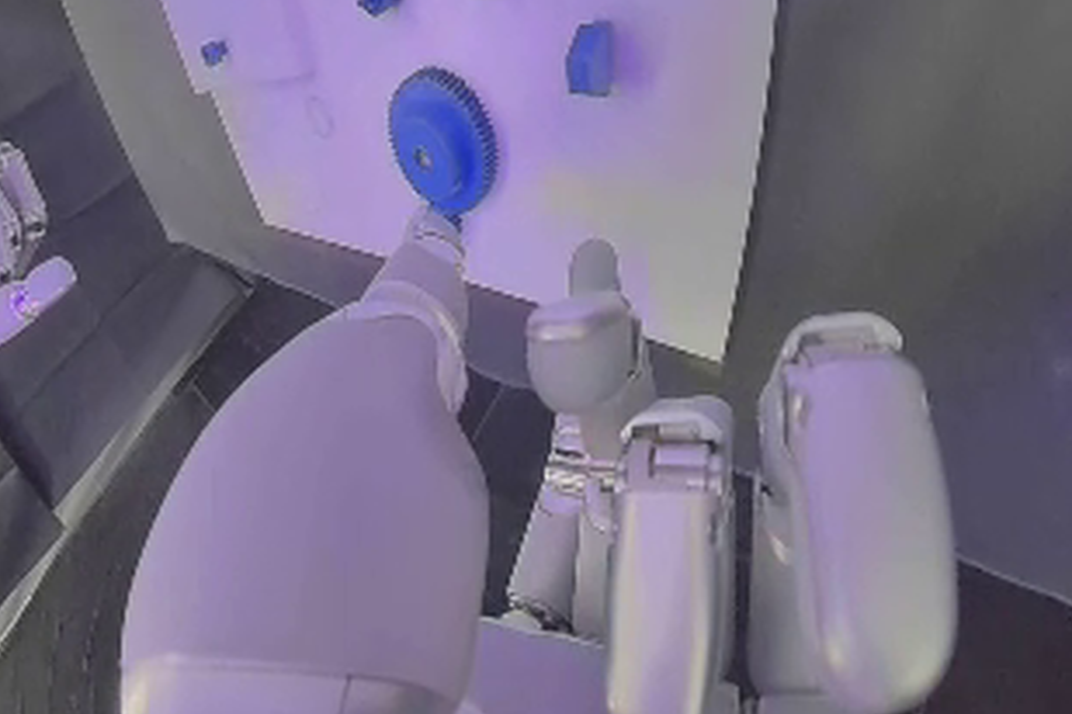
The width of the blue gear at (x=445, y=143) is 0.046 meters.
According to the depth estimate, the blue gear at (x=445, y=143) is 0.204 meters from the camera.
